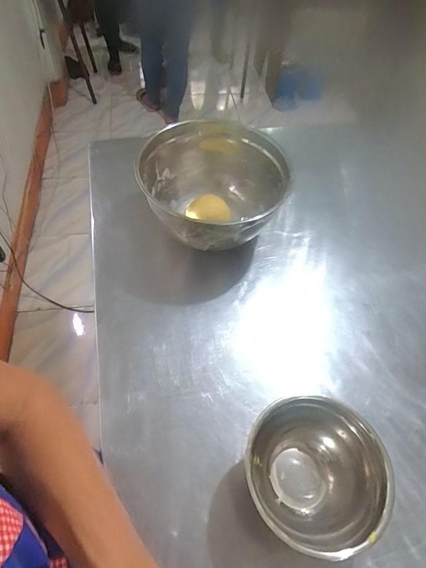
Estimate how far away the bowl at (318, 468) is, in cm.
46.4
